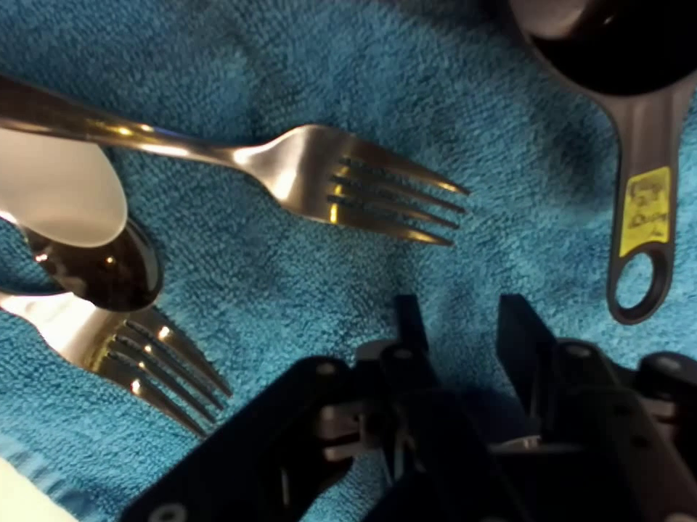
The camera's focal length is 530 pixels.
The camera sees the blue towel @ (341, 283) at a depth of 17.9cm.
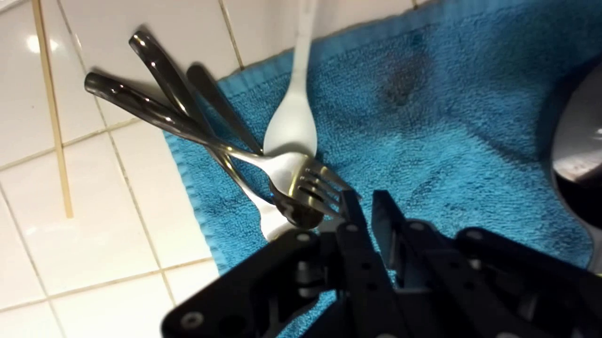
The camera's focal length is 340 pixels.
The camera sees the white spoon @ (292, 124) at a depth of 21.1cm.
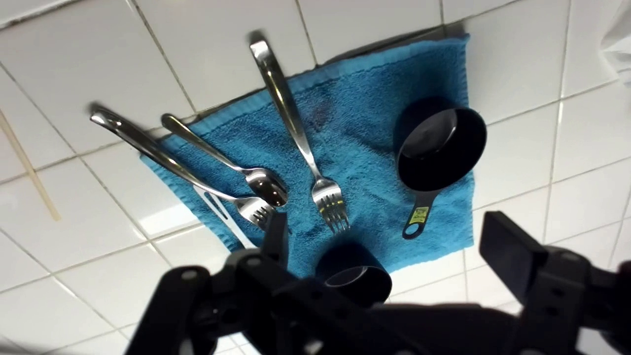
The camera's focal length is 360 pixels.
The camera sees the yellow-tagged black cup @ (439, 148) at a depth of 36.6cm.
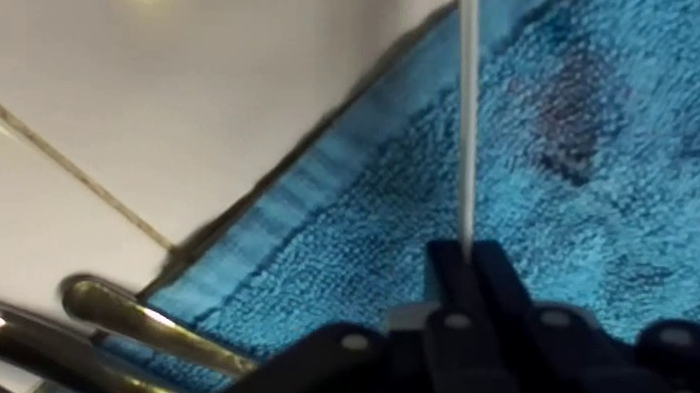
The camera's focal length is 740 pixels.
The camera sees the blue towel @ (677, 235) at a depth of 19.3cm.
